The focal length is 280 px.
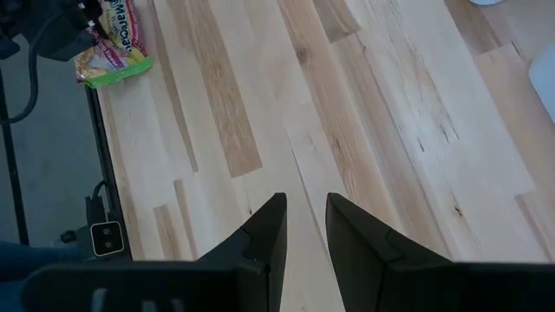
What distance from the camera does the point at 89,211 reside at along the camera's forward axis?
1.274 feet

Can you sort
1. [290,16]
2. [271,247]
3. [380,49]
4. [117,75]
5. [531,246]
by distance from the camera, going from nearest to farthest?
[271,247] < [531,246] < [380,49] < [290,16] < [117,75]

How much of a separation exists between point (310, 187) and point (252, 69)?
17.5 centimetres

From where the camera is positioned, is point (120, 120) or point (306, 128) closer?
point (306, 128)

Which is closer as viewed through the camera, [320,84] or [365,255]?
[365,255]

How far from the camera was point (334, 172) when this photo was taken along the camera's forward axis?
0.336 m

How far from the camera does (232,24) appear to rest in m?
0.397

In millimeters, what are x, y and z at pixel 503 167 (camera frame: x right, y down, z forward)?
(225, 9, 286)

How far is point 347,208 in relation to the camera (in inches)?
3.59

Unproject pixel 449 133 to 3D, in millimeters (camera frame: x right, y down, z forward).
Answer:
(180, -27, 304)

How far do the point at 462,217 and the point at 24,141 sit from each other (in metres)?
1.863

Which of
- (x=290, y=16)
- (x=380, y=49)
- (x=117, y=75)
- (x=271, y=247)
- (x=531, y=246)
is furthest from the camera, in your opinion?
(x=117, y=75)

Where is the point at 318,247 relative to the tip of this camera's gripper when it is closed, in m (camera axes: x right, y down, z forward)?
(0.032, 0.086, 0.223)

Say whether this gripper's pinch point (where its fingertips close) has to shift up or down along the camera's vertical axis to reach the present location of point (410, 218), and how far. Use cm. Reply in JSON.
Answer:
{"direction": "down", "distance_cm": 4.7}

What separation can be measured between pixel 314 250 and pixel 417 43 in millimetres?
268

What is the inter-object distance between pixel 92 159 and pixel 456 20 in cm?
59.0

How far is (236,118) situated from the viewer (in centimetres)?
38.1

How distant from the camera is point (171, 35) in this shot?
0.427 metres

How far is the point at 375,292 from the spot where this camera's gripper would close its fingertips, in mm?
47

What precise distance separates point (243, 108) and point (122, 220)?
0.803 ft

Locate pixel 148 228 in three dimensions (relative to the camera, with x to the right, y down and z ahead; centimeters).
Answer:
(-19.2, 10.0, 40.4)

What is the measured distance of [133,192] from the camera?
0.418 m

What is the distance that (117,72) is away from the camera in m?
0.415

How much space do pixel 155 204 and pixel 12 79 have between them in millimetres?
1830

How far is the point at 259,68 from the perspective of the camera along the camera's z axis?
0.378 m

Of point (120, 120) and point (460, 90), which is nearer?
point (460, 90)

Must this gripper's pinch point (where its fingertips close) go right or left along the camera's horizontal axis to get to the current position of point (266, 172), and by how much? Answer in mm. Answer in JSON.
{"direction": "left", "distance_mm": 30}
